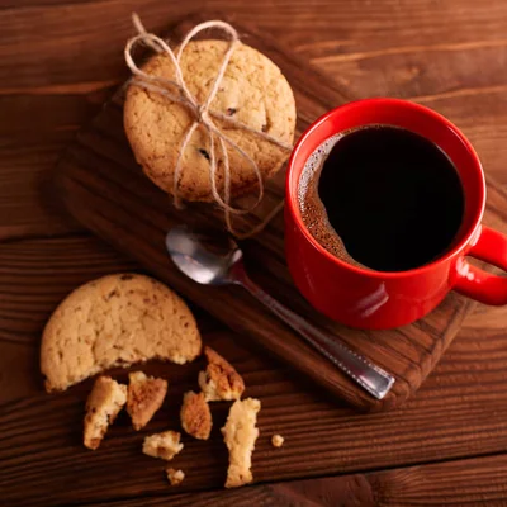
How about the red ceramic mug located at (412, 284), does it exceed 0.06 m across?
yes
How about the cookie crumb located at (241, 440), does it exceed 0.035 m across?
no
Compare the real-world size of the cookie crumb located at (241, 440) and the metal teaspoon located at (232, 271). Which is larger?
the metal teaspoon
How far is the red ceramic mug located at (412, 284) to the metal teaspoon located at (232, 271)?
0.100 m
